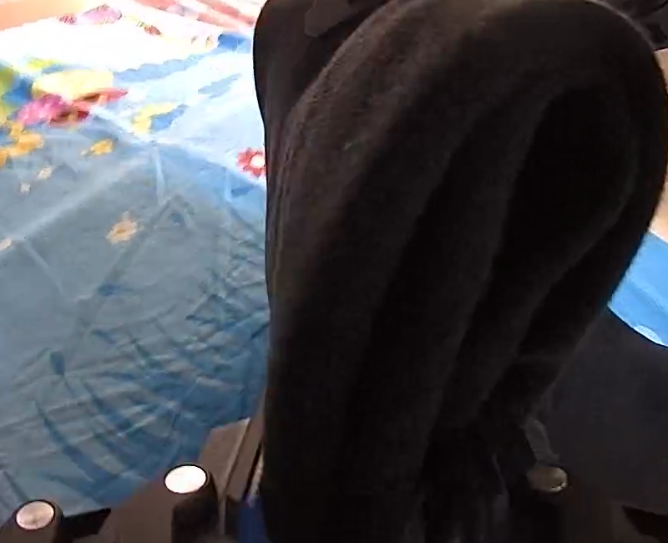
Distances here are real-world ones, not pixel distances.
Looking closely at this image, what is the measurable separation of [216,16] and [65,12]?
0.20 meters

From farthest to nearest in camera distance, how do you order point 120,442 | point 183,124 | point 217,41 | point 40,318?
point 217,41 > point 183,124 > point 40,318 > point 120,442

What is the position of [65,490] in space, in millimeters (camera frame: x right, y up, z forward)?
(-110, -89, 177)

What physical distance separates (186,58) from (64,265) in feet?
1.16

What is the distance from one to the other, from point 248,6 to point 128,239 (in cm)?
49.8

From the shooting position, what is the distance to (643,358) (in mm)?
307

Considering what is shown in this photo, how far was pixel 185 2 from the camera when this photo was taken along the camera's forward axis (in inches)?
25.18

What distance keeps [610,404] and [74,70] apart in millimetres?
537

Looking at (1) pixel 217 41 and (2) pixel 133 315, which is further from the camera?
(1) pixel 217 41

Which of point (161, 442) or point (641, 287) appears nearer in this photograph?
point (161, 442)

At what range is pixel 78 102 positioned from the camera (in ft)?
1.31

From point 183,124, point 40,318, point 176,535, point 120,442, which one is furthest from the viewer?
point 183,124

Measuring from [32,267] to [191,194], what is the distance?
11.8 centimetres

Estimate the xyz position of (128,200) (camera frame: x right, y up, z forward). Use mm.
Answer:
(-133, 45, 313)

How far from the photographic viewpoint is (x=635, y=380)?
29.1 centimetres

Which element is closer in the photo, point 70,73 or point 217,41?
point 70,73

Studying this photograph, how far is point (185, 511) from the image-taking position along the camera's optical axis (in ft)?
0.26

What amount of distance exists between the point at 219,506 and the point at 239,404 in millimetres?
147

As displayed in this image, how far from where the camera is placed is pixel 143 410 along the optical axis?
21.2cm

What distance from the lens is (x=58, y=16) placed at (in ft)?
1.66

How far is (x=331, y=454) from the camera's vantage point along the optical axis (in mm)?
79

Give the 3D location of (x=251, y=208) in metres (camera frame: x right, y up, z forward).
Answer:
(-0.054, 0.041, 0.337)

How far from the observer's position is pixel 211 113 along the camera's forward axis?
1.410ft
